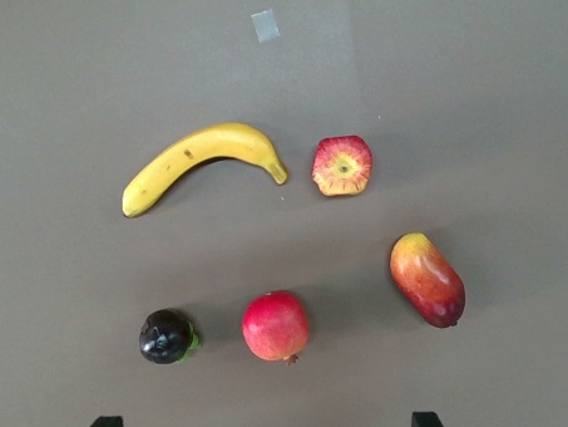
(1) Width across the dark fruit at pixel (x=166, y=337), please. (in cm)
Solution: approx. 6.2cm
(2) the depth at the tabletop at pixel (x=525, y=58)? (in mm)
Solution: approx. 544mm
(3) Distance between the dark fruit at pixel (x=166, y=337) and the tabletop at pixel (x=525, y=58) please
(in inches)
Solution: approx. 20.3in
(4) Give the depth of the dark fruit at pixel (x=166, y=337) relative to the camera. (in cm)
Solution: approx. 55.2cm
